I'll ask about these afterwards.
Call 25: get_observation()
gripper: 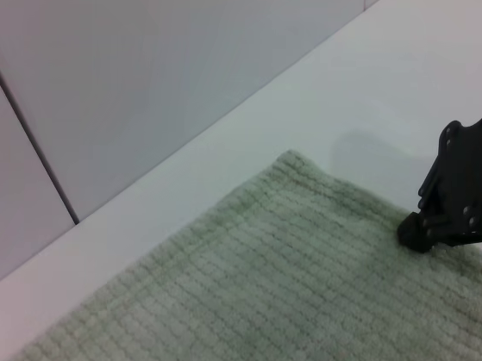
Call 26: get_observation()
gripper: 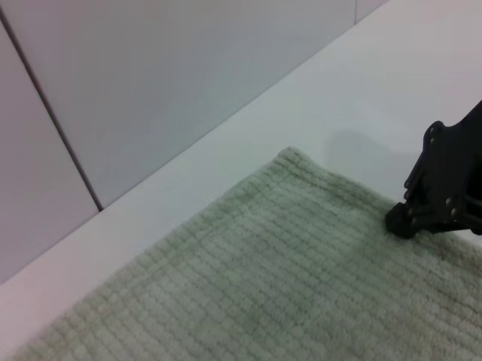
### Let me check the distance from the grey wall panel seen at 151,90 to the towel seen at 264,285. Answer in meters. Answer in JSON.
{"answer_m": 0.187}

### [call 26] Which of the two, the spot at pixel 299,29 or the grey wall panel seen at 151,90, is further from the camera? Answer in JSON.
{"answer": "spot at pixel 299,29"}

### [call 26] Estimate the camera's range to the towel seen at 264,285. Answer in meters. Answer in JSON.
{"answer_m": 0.325}

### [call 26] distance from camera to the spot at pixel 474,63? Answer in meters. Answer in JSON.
{"answer_m": 0.482}

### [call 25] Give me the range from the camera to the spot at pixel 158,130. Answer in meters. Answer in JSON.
{"answer_m": 0.431}

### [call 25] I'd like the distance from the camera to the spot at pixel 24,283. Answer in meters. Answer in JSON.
{"answer_m": 0.373}

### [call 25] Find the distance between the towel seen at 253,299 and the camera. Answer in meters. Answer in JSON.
{"answer_m": 0.333}

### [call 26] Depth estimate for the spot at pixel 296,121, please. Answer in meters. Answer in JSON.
{"answer_m": 0.456}

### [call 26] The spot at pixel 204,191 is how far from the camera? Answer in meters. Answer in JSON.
{"answer_m": 0.405}

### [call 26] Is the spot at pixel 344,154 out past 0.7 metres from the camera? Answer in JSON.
{"answer": false}

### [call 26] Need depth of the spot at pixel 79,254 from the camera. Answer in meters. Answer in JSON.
{"answer_m": 0.375}

